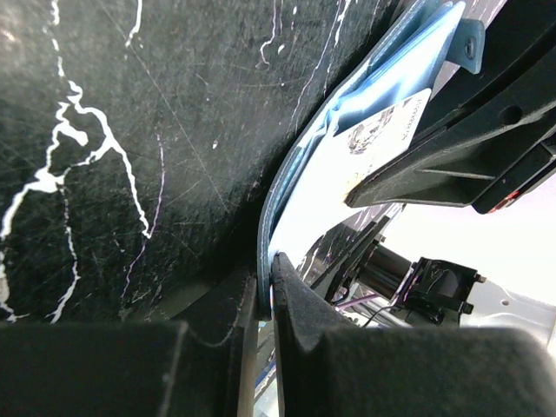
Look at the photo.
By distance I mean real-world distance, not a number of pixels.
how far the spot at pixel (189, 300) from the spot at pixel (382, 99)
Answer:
104 millimetres
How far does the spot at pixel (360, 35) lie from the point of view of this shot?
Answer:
133 millimetres
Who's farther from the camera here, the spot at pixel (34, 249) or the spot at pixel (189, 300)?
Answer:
the spot at pixel (189, 300)
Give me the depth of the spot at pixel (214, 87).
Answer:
79 millimetres
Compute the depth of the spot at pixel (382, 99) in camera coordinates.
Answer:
148 millimetres
